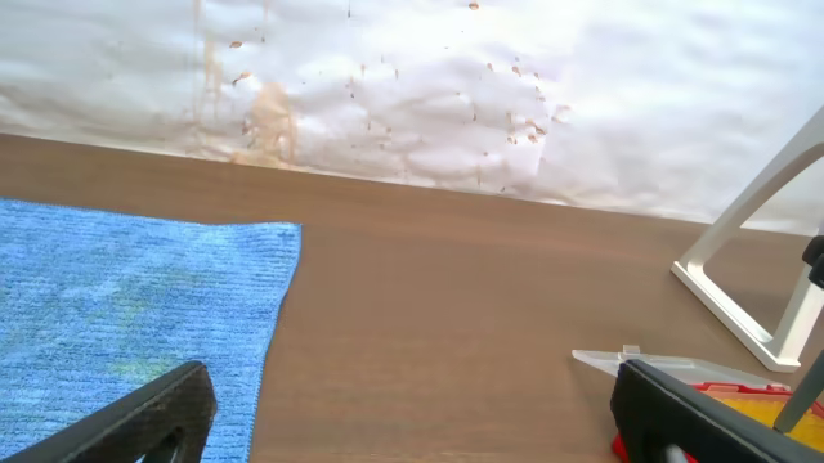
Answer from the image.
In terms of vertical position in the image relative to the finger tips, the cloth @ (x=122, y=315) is further up.
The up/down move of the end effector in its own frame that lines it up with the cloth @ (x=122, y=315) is 12.5 cm down.
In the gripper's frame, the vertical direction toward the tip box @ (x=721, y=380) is down.
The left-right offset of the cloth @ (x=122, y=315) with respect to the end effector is 22.8 cm left.
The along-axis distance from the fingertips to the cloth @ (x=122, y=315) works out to 17.2 cm.
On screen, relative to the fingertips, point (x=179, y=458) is lower.
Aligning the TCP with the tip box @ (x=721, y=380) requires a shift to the right.
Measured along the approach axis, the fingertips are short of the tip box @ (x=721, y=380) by 21.0 cm.
